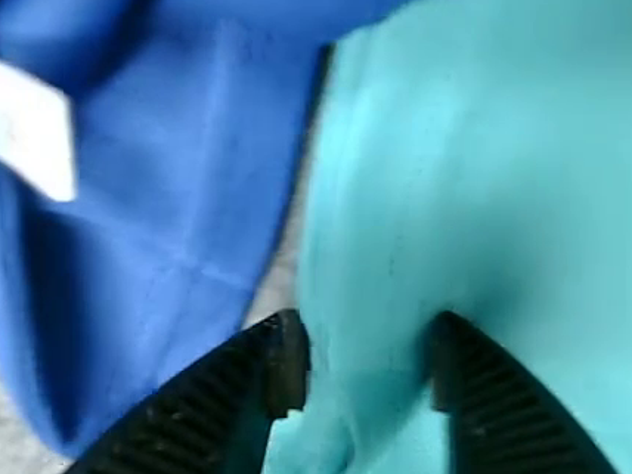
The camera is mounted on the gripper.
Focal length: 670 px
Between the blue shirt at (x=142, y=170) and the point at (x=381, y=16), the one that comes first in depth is the point at (x=381, y=16).
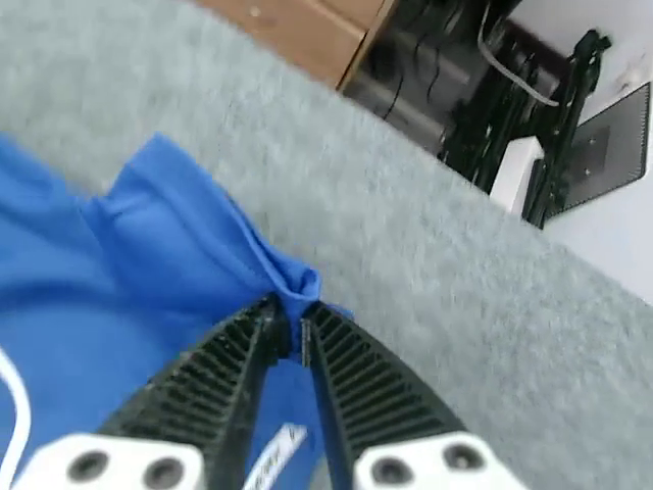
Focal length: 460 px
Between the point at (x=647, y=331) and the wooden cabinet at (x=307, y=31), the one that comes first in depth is the point at (x=647, y=331).
